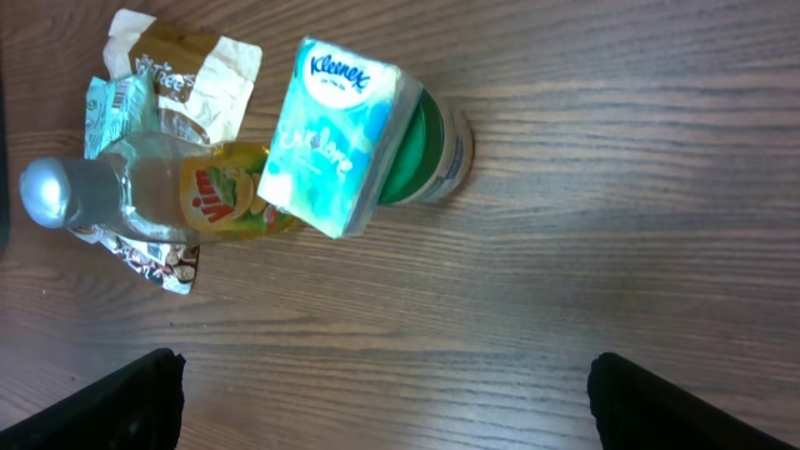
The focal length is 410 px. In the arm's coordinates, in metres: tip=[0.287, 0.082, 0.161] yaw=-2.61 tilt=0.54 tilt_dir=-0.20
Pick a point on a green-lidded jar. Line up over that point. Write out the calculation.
Green-lidded jar: at (431, 164)
Where the gripper would land: (509, 260)
Offset right in the image ≈ -0.028 m
Offset up in the image ≈ 0.056 m
Image right, in the arm's axes = (cos(yaw), sin(yaw)) = (cos(-2.61), sin(-2.61)) = (-0.862, -0.507)
Image up, in the arm's axes = (-sin(yaw), cos(yaw)) = (0.507, -0.862)
Move = offset right × image right + offset up × image up = -0.028 × (-0.862, -0.507) + 0.056 × (0.507, -0.862) = (0.053, -0.034) m
Goal = tip + move = (0.287, 0.082) + (0.053, -0.034) = (0.340, 0.048) m
Length of the move = √(0.053² + (-0.034)²) = 0.063 m
Already lined up (within 0.02 m)? 0.063 ≥ 0.02, so no
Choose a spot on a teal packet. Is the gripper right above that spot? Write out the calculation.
Teal packet: at (120, 99)
Where the gripper would land: (509, 260)
Offset right in the image ≈ -0.289 m
Offset up in the image ≈ 0.112 m
Image right, in the arm's axes = (cos(yaw), sin(yaw)) = (cos(-2.61), sin(-2.61)) = (-0.862, -0.507)
Image up, in the arm's axes = (-sin(yaw), cos(yaw)) = (0.507, -0.862)
Move = offset right × image right + offset up × image up = -0.289 × (-0.862, -0.507) + 0.112 × (0.507, -0.862) = (0.306, 0.050) m
Goal = tip + move = (0.287, 0.082) + (0.306, 0.050) = (0.593, 0.132) m
Length of the move = √(0.306² + 0.050²) = 0.310 m
Lined up (within 0.02 m)? 0.310 ≥ 0.02, so no
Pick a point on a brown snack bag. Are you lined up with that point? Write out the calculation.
Brown snack bag: at (204, 64)
Where the gripper would land: (509, 260)
Offset right in the image ≈ -0.241 m
Offset up in the image ≈ 0.143 m
Image right, in the arm's axes = (cos(yaw), sin(yaw)) = (cos(-2.61), sin(-2.61)) = (-0.862, -0.507)
Image up, in the arm's axes = (-sin(yaw), cos(yaw)) = (0.507, -0.862)
Move = offset right × image right + offset up × image up = -0.241 × (-0.862, -0.507) + 0.143 × (0.507, -0.862) = (0.280, -0.001) m
Goal = tip + move = (0.287, 0.082) + (0.280, -0.001) = (0.567, 0.081) m
Length of the move = √(0.280² + (-0.001)²) = 0.280 m
Lined up (within 0.02 m)? 0.280 ≥ 0.02, so no
